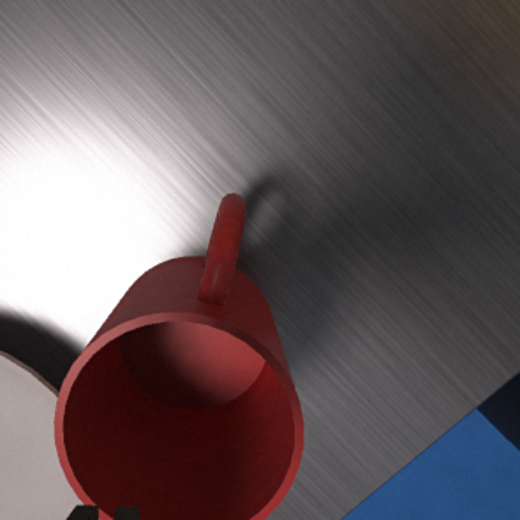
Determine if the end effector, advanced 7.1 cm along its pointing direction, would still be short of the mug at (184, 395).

yes

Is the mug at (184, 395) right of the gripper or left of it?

Pretty sure it's right.

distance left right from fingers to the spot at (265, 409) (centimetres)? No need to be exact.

Probably 5 cm to the right.

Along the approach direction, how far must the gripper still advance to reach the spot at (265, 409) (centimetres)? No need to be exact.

Still 12 cm.

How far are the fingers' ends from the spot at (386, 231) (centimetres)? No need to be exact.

I estimate 21 cm.

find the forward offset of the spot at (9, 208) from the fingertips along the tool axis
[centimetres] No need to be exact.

That'd be 18 cm.

